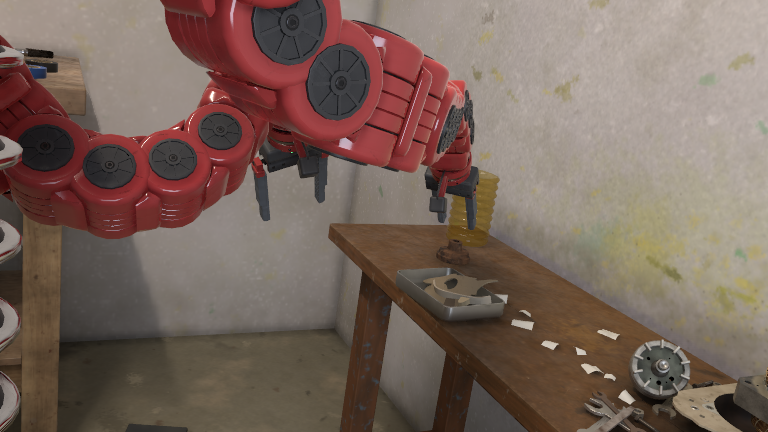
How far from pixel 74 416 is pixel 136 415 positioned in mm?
142

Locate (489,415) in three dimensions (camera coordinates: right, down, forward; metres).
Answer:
(0.232, 0.438, 1.540)

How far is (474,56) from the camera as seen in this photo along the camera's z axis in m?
1.625

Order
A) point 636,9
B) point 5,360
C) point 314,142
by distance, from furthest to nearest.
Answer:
point 5,360
point 636,9
point 314,142

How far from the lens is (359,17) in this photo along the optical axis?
211.6cm

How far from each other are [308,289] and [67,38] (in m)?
1.034

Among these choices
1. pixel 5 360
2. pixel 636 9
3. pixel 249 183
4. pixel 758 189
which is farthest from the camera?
pixel 249 183

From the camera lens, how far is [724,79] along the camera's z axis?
1014mm

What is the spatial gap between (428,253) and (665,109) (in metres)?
0.472

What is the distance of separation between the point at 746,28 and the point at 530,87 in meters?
0.494

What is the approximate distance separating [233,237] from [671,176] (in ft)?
4.615

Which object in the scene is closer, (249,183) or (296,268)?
(249,183)

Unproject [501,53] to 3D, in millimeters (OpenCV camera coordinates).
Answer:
(256, -354, 1526)

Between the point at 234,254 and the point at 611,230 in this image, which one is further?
the point at 234,254

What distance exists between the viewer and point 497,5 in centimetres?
154.3

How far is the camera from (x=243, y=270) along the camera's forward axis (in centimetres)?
220.5

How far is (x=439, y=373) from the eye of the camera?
68.60 inches

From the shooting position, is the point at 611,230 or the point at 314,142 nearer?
the point at 314,142

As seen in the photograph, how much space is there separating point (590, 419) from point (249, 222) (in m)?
1.539

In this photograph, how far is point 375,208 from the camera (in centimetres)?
211.1

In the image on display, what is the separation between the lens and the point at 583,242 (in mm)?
1277

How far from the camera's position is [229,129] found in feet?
2.328

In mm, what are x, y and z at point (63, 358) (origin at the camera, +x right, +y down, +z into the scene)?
(-894, 397, 1955)
